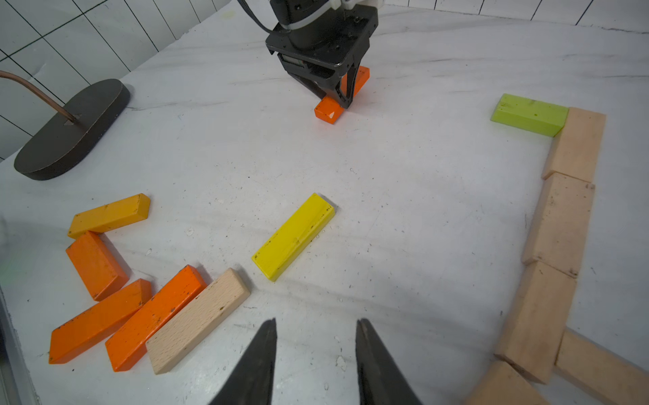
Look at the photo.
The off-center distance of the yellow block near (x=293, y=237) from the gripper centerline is 2.3 cm to the left.
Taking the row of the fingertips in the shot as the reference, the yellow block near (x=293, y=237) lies above it.
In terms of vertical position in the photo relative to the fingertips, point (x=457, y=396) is further down.
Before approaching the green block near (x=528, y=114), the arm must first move 22.6 cm to the right and 5.7 cm up.
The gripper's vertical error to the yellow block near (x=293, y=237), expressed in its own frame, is 3.9 cm down.
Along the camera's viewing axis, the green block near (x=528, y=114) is 24.3 cm out.
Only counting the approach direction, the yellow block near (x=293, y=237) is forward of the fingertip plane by 12.0 cm.
